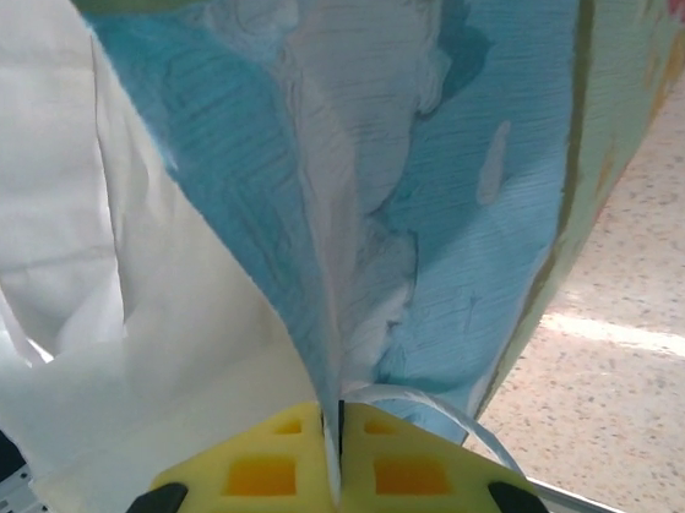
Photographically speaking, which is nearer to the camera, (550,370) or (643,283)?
(643,283)

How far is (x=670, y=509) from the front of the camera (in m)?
0.308

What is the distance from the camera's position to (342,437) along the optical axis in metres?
0.075

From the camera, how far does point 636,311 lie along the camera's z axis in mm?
283

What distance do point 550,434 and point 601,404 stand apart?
0.043 meters

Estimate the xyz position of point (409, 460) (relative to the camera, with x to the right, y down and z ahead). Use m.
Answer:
(0.010, 0.030, 0.070)

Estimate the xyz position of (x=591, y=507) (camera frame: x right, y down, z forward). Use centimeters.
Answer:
(17.2, 17.4, 33.6)

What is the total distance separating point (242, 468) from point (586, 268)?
0.898 feet

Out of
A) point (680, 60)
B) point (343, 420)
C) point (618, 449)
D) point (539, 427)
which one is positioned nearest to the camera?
point (343, 420)

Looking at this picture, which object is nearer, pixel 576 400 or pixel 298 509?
pixel 298 509

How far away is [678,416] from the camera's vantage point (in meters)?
0.288

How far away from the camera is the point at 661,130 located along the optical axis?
249 mm

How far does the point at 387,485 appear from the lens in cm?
6.9

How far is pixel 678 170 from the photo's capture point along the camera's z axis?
0.251m

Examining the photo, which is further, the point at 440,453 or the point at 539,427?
the point at 539,427

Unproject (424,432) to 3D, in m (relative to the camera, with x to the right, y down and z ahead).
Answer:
(0.013, 0.028, 0.077)

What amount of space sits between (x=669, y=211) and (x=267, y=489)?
0.888ft

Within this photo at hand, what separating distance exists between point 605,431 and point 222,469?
0.322 meters

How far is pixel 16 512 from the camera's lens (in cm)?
38.8

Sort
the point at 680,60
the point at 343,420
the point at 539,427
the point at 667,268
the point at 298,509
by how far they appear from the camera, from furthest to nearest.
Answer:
the point at 539,427 > the point at 667,268 > the point at 680,60 > the point at 343,420 > the point at 298,509

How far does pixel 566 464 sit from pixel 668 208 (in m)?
0.188

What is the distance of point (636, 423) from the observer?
302mm

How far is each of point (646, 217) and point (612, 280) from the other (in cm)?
4.2
